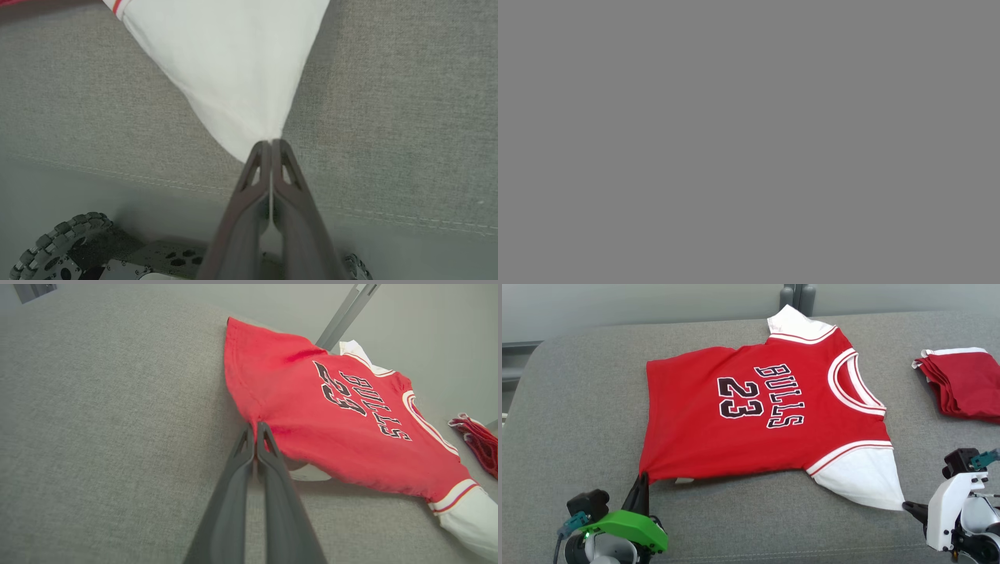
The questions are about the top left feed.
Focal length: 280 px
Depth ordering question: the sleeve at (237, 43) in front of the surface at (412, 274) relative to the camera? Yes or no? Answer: yes
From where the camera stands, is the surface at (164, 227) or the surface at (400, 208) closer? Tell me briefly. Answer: The surface at (400, 208) is nearer.
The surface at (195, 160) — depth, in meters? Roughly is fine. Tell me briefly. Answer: Maybe 0.20 m.
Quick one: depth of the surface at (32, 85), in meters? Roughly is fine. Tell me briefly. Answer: I'd estimate 0.23 m.
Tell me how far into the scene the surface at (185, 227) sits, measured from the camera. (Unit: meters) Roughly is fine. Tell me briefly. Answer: Roughly 0.22 m.
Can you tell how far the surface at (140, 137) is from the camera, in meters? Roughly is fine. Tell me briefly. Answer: Roughly 0.21 m from the viewpoint.
